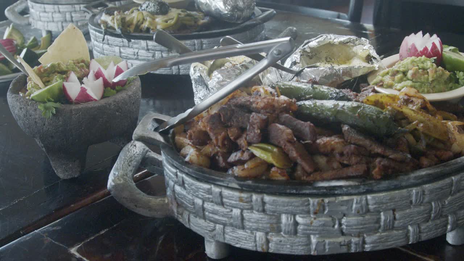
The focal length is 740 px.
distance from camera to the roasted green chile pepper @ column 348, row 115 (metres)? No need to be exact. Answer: 0.72
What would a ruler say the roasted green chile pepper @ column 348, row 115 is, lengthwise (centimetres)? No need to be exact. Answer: 10
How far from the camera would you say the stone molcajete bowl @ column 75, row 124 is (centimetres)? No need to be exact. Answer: 89
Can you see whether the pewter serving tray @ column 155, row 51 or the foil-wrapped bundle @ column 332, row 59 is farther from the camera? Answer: pewter serving tray
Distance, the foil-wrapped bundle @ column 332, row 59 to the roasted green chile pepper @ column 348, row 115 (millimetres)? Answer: 329
